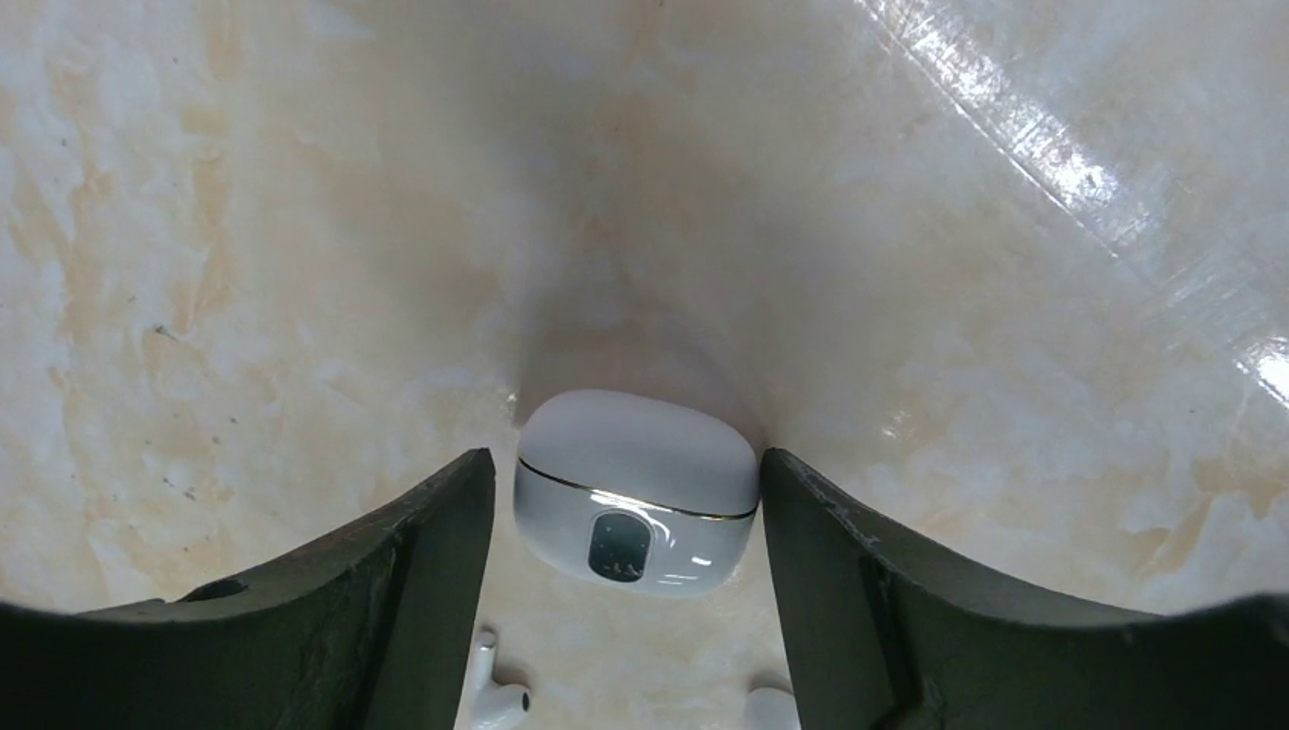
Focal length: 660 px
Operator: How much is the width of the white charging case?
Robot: 5.0 cm
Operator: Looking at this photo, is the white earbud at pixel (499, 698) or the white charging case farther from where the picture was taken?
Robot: The white earbud, by depth.
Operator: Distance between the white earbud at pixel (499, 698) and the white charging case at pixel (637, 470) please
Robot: I get 10.7 cm.
